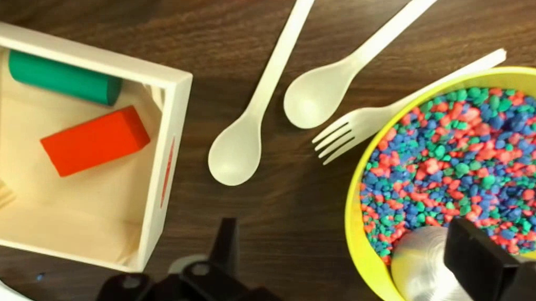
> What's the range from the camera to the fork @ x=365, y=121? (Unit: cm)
It's 29 centimeters away.
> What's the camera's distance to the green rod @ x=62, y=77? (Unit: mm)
Looks like 247 millimeters.
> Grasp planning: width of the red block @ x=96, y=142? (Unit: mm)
30 millimeters wide.
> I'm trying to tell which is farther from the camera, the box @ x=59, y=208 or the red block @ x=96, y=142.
Farther: the box
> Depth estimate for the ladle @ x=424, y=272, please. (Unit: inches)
Approximately 11 inches.
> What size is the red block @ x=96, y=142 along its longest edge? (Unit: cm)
I'd say 7 centimeters.
